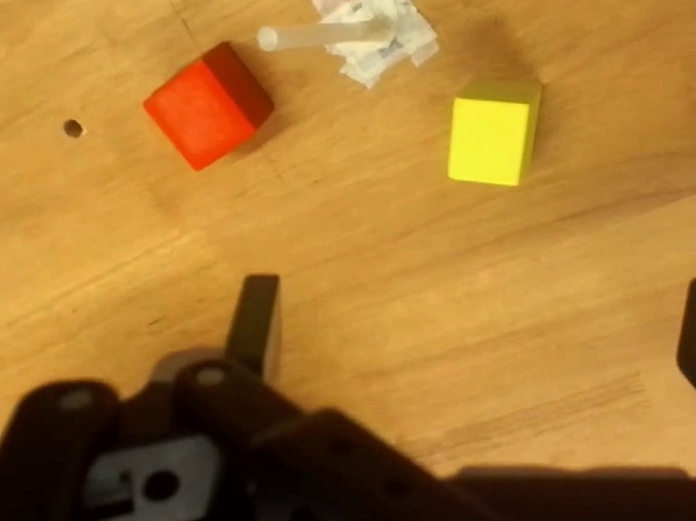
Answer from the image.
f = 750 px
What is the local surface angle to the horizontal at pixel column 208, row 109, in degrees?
0

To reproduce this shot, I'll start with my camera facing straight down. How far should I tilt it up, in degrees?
33

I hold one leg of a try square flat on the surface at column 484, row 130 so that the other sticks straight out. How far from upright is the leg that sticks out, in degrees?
10

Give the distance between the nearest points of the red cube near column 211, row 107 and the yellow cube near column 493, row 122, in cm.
7.8

